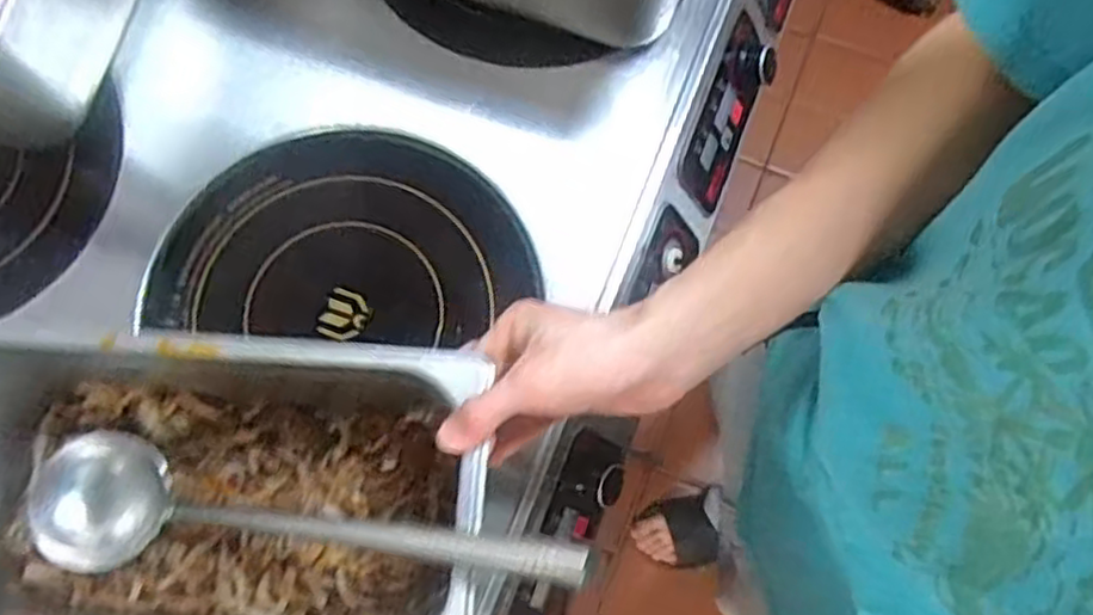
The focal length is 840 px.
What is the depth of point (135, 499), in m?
0.438
